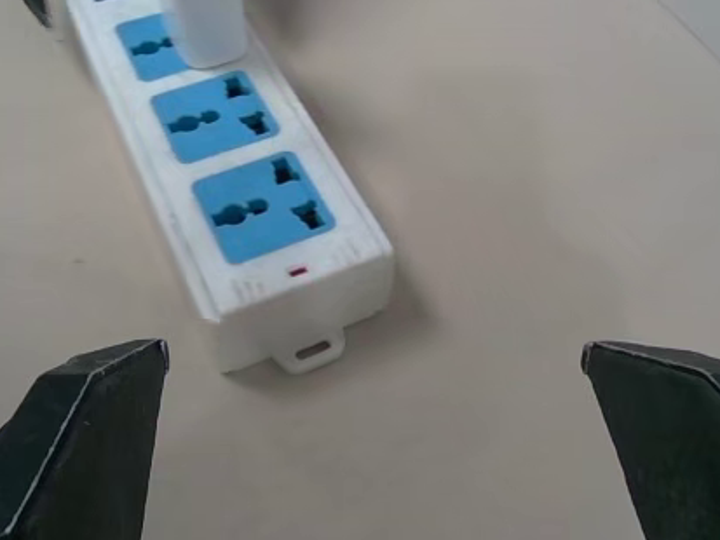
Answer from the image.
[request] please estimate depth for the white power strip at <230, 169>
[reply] It's about 21.2 cm away.
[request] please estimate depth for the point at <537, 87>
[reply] It's about 29.1 cm away.
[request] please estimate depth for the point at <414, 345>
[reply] It's about 21.7 cm away.
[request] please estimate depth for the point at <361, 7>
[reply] It's about 31.1 cm away.
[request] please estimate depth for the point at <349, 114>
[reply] It's about 27.3 cm away.
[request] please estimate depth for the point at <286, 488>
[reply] It's about 18.7 cm away.
